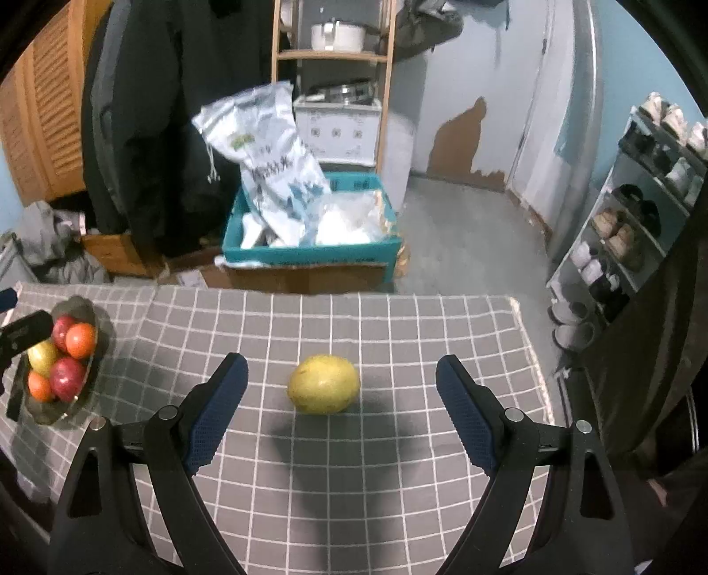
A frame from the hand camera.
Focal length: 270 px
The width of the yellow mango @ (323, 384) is 8 centimetres.
